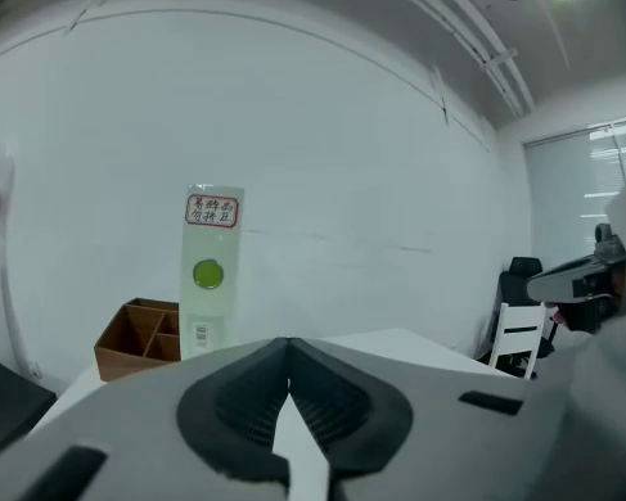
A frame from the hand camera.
Prompt: how far away is the brown divided box at (139, 333) from the camera in this shot
Response: 29.2 cm

Prompt: Which object has the greater depth, the pale green box at (211, 270) or point (228, 98)?
Response: point (228, 98)

Prompt: Camera-to-white table at (414, 347) range?
Response: 54.0 cm

